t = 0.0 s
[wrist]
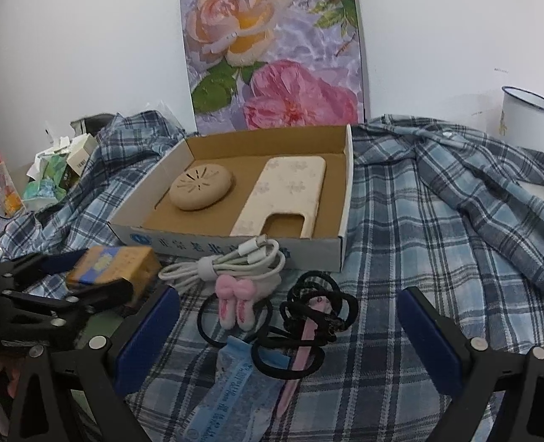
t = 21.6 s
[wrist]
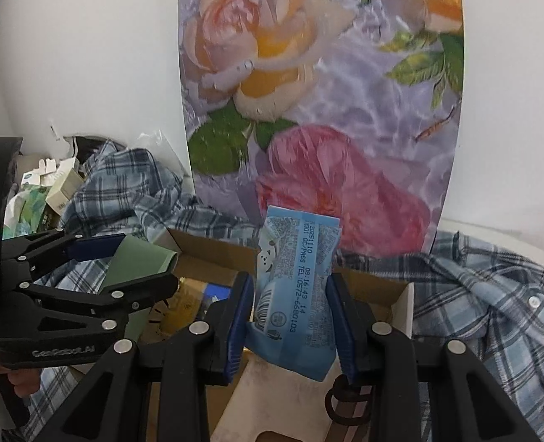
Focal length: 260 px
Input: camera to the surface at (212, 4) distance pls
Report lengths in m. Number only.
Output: 0.192
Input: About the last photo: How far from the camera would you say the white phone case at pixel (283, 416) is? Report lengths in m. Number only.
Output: 0.135
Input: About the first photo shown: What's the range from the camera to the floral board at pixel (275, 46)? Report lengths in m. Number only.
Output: 0.304
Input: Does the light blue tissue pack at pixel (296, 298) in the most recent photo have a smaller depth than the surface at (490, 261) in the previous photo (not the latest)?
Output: yep
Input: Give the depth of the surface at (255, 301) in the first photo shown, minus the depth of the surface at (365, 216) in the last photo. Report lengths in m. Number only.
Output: -0.052
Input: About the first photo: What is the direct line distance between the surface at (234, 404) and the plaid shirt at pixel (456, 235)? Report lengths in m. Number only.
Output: 0.205
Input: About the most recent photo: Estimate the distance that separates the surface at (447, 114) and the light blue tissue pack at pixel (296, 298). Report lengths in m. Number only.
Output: 0.162
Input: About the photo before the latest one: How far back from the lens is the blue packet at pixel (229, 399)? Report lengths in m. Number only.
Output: 0.102
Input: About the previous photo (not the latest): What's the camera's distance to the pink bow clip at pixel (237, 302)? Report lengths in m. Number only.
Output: 0.162
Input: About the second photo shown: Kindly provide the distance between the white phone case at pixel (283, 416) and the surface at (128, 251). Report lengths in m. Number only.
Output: 0.166
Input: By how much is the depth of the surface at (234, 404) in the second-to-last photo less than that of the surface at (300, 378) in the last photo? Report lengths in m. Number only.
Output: 0.052
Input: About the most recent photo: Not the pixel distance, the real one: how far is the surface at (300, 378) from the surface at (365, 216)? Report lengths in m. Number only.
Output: 0.145
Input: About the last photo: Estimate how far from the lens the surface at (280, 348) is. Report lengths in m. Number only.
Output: 0.090
